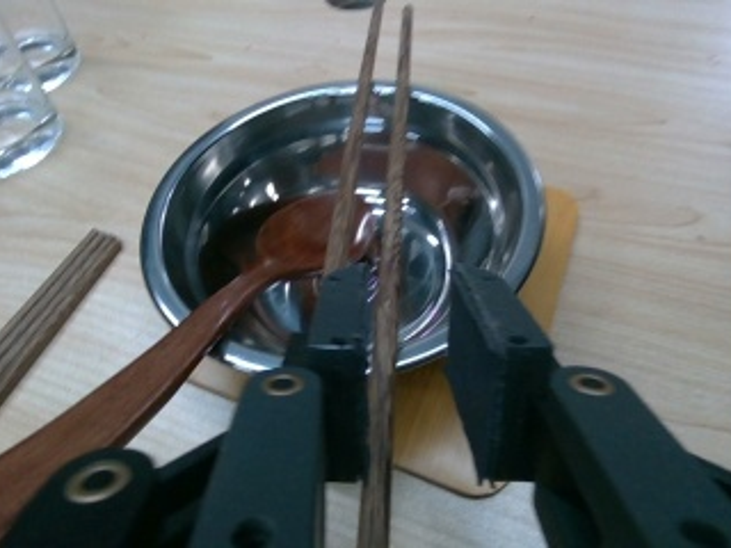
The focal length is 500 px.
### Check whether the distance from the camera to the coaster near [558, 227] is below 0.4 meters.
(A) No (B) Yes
B

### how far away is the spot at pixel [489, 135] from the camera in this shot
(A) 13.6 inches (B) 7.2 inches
B

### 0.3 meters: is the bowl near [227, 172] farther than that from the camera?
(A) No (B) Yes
A

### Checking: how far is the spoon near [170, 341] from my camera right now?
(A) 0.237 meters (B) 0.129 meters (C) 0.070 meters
B

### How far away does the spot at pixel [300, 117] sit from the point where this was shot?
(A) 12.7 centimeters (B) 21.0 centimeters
B

